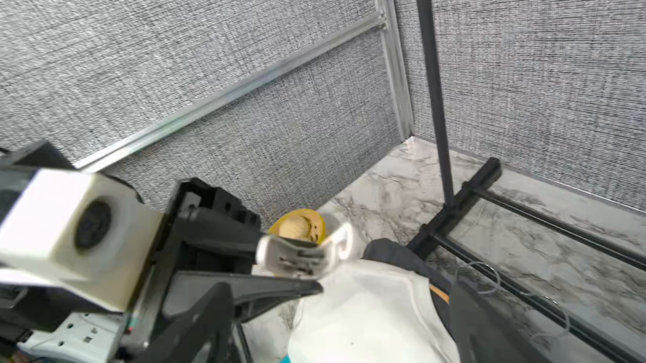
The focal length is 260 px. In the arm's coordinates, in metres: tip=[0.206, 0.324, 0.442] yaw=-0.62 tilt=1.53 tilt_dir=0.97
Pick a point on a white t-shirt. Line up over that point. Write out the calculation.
White t-shirt: pixel (370, 340)
Where the gripper would land: below the picture
Gap right in the picture ≈ -0.052 m
Gap up in the picture ≈ 0.136 m
Picture right, in the arm's axes = (cos(yaw), sin(yaw)) = (cos(-0.62), sin(-0.62)) = (0.814, -0.581)
Picture up, in the arm's axes = (-sin(yaw), cos(yaw)) = (0.581, 0.814)
Move = gap right · picture right + gap up · picture up = -0.052 · (0.814, -0.581) + 0.136 · (0.581, 0.814) = (0.037, 0.141) m
Goal = tip + move = (0.206, 0.324) + (0.037, 0.141) = (0.243, 0.465) m
Length of the move = √(0.037² + 0.141²) = 0.146 m
Lined up before the move (within 0.02 m)? 0.146 ≥ 0.02, so no
